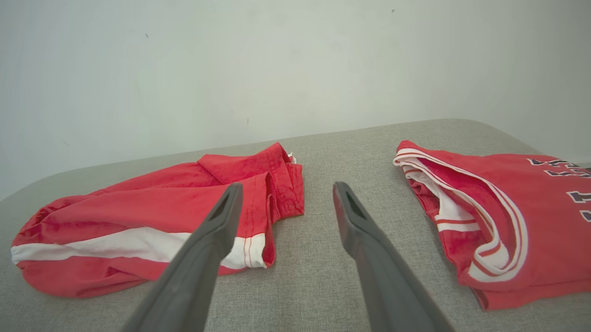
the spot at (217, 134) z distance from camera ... 661 millimetres
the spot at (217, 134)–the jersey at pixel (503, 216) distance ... 648 millimetres
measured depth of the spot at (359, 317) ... 165 millimetres
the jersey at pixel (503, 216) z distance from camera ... 185 millimetres
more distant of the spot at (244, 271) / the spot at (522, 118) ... the spot at (522, 118)
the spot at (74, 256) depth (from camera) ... 231 millimetres
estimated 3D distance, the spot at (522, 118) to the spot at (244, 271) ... 852 millimetres
